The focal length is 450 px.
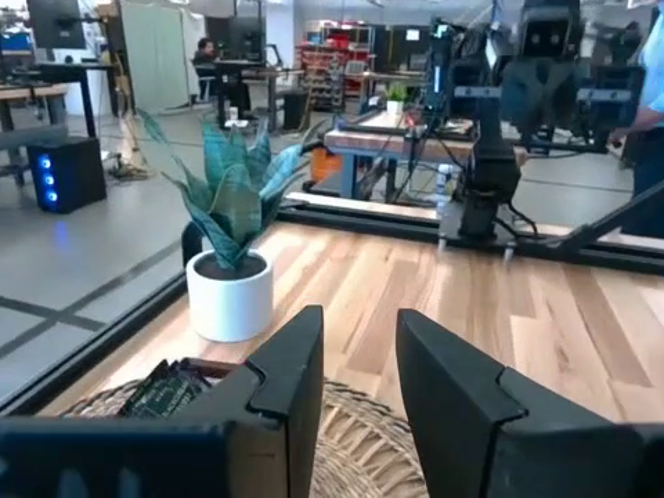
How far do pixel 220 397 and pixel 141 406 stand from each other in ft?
0.883

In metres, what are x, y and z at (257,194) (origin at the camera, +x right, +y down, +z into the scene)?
(-0.070, -0.052, 0.426)

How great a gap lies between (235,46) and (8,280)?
3159 mm

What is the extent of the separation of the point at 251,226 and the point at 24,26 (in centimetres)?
406.0

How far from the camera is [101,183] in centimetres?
342.7

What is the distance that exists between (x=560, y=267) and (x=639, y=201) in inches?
5.45

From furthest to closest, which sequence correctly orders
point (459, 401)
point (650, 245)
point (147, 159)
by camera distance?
point (147, 159) → point (650, 245) → point (459, 401)

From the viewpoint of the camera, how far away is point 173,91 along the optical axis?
15.308 feet

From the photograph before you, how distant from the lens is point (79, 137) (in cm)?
335.9

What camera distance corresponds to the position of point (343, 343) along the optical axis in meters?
0.481

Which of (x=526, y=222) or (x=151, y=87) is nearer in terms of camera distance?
(x=526, y=222)

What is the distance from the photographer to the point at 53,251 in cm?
264.8

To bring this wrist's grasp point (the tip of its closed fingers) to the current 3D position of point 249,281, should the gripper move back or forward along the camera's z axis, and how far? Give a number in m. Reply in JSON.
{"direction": "forward", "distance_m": 0.358}

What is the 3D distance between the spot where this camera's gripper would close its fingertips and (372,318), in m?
0.426

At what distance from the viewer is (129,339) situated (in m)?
0.477

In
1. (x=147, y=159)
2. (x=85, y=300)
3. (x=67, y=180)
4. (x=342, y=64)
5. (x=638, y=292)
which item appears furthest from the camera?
(x=342, y=64)

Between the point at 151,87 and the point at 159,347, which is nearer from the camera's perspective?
the point at 159,347

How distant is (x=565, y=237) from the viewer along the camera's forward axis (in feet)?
2.288

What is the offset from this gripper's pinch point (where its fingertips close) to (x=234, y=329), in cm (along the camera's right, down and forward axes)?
(-11.4, 6.7, 37.0)

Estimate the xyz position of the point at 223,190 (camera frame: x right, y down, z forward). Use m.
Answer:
(-0.102, -0.055, 0.420)

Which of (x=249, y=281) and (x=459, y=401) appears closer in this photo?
(x=459, y=401)

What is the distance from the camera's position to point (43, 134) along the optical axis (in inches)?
130.41

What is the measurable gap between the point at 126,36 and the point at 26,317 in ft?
10.483

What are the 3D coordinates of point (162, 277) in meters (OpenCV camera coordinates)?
(-0.902, 0.151, 2.373)

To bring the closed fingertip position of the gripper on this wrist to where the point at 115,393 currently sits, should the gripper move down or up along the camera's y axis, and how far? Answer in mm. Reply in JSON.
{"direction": "down", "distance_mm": 109}

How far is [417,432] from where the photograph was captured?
90 millimetres

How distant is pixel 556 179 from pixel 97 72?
4.142 metres
